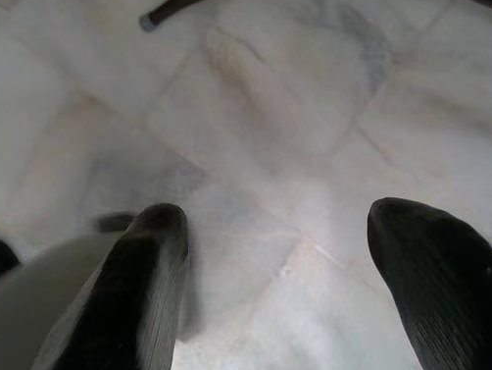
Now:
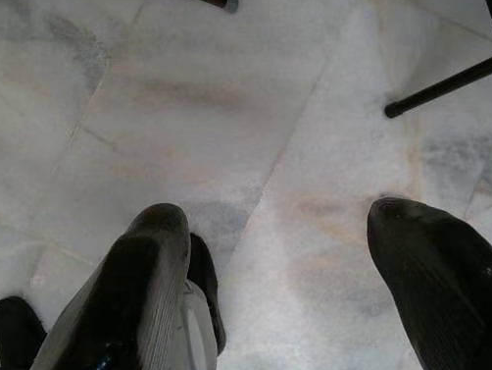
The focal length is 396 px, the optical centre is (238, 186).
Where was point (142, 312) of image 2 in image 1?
on the gripper
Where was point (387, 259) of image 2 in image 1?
on the gripper
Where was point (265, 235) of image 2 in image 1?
hidden
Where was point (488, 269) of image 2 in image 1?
on the gripper
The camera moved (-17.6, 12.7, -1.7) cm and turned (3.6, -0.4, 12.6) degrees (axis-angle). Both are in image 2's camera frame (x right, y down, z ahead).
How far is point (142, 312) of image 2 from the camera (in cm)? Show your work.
Match in image 1: it moves with the camera, so can't triangulate
Estimated depth ~ 6.0 cm
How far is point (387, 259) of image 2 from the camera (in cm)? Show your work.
Match in image 1: it moves with the camera, so can't triangulate
Estimated depth ~ 9.1 cm
